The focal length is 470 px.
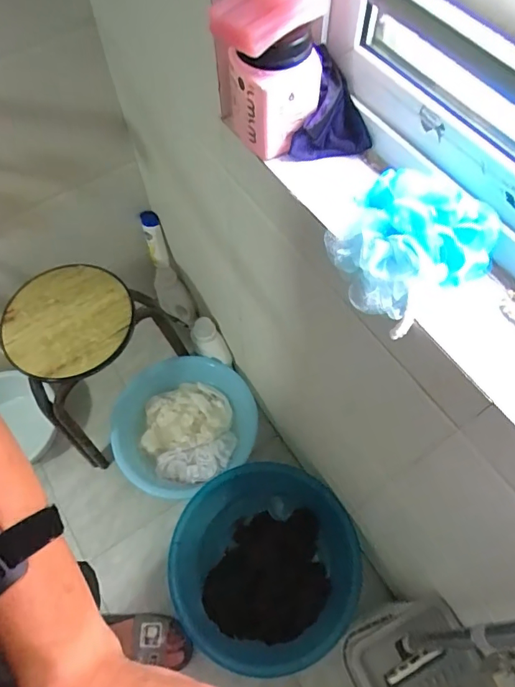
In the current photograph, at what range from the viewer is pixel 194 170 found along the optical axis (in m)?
1.117

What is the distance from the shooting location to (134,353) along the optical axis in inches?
55.13

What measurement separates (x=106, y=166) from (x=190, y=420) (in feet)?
2.226

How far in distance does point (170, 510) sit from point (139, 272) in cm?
64.5

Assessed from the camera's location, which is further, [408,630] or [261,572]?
[261,572]

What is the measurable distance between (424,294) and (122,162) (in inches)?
34.02

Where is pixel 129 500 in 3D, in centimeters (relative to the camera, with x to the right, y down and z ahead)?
(-34.2, 41.9, 125.5)

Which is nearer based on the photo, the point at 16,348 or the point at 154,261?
the point at 16,348

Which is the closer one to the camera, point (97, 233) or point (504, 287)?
point (504, 287)

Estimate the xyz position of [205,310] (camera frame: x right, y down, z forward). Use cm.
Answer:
(-15.2, -9.7, 137.2)

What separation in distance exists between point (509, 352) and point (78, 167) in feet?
3.141

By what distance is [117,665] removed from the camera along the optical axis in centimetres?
27.8

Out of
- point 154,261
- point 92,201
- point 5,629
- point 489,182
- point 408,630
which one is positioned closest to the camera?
point 5,629

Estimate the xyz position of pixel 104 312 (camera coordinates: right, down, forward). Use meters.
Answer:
(-0.335, -0.069, 1.023)

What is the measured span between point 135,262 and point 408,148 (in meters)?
0.880

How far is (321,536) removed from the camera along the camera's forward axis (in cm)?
114.0

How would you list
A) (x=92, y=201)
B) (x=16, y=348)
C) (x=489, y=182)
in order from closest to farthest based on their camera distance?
1. (x=489, y=182)
2. (x=16, y=348)
3. (x=92, y=201)

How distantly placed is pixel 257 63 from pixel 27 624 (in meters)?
0.475

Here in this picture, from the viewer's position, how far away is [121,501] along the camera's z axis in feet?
4.141

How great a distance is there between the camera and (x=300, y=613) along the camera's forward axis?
1069mm

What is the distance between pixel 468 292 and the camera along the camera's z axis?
0.449 meters

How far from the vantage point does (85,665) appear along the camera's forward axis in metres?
0.259

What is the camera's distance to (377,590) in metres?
1.047
